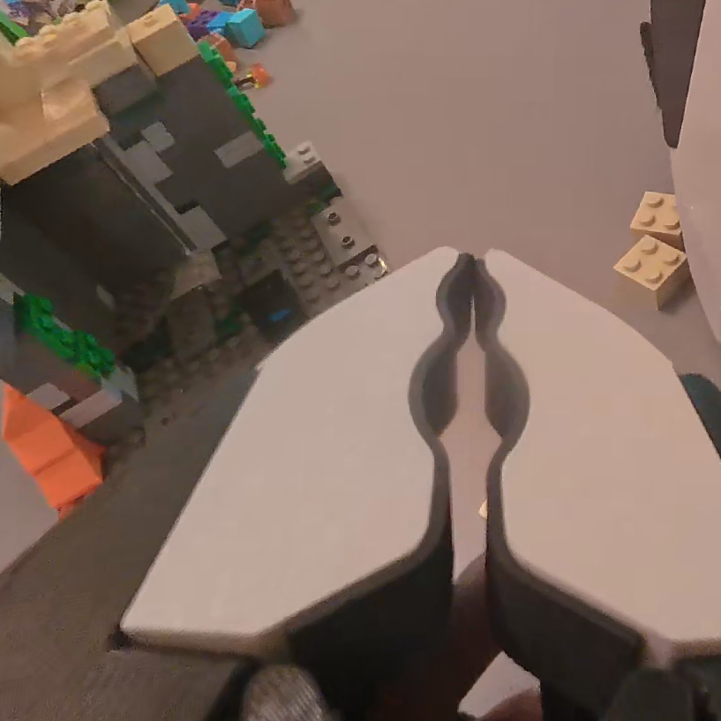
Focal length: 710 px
what's the gap in depth from the spot at pixel (717, 279) to the spot at pixel (417, 166)
A rough figure will do. Answer: 5 inches
I'd like the distance from the camera to the spot at pixel (612, 237). A rough figure will do. Answer: 9 inches
Camera distance of the spot at pixel (354, 142)? A rough figure will do. Answer: 12 inches
How far do you reckon the spot at pixel (619, 30) is from the spot at pixel (332, 463)? A rough figure will do. Answer: 11 inches
